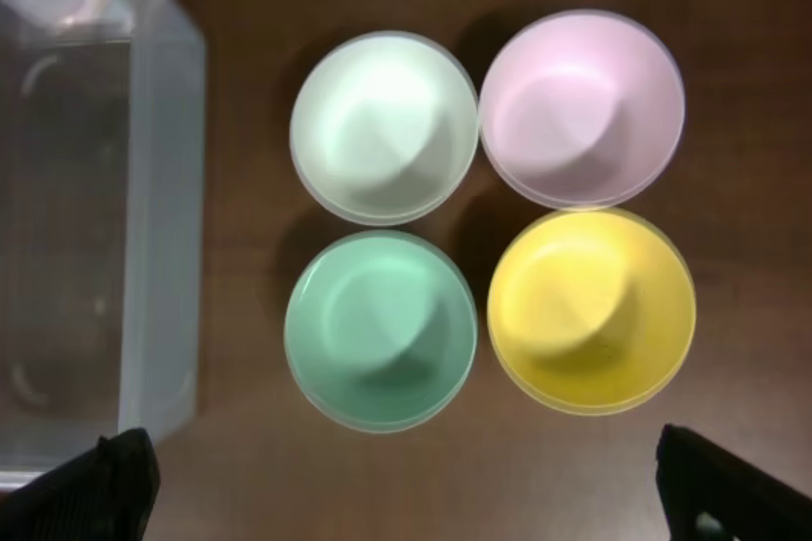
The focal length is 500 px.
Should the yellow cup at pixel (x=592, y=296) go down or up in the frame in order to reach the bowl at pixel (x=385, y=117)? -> Up
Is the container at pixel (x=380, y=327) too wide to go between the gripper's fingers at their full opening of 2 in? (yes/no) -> Yes
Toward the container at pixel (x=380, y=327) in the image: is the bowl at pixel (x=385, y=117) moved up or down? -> Down
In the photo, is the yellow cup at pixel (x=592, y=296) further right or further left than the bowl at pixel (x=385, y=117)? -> Right
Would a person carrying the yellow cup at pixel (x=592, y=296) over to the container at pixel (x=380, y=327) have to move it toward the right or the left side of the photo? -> Left
